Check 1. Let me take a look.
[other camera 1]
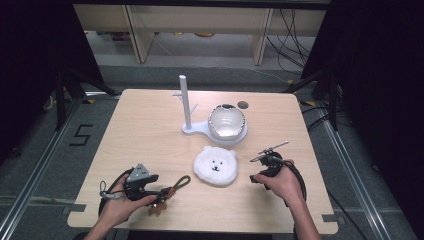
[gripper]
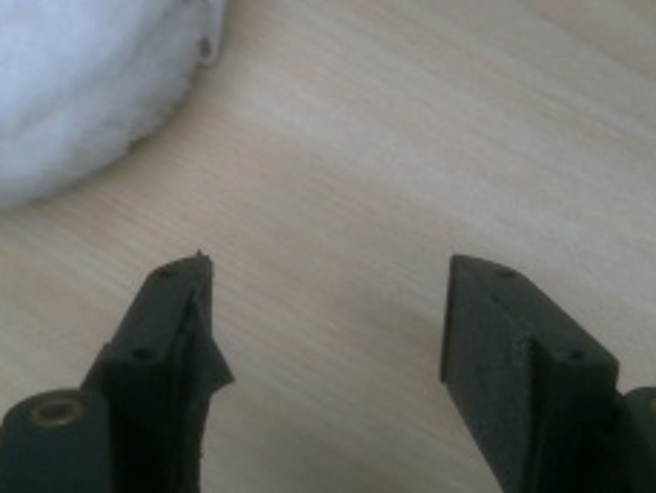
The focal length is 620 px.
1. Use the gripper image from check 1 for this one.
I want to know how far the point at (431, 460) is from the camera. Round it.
13 centimeters.
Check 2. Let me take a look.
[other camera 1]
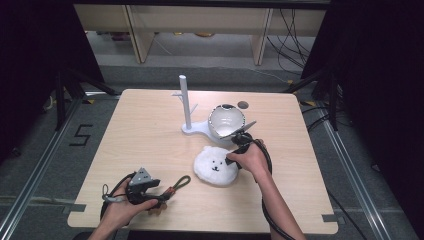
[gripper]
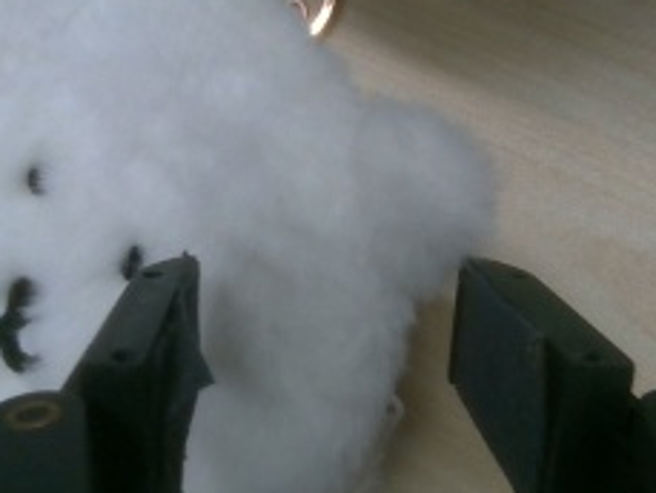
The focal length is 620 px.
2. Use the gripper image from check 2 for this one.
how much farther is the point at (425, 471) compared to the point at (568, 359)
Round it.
6 centimeters.
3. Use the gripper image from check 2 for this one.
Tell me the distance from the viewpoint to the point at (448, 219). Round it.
11 centimeters.
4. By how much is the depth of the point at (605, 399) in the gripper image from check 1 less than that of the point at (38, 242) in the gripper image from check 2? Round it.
6 centimeters.
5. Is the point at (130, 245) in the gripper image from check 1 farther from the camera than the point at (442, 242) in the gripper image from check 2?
Yes.
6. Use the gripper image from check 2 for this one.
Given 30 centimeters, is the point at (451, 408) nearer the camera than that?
Yes.
